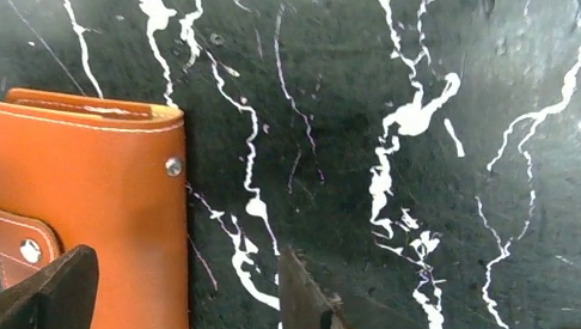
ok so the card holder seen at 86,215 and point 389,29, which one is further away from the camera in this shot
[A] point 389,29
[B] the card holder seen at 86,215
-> B
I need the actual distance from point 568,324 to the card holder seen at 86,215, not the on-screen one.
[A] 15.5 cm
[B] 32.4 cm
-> A
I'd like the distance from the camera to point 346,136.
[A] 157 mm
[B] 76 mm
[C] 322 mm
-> A
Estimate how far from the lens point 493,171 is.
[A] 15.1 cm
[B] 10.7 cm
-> A
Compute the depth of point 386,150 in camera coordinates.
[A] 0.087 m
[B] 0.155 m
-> B
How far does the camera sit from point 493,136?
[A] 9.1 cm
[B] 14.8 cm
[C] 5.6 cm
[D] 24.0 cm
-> B
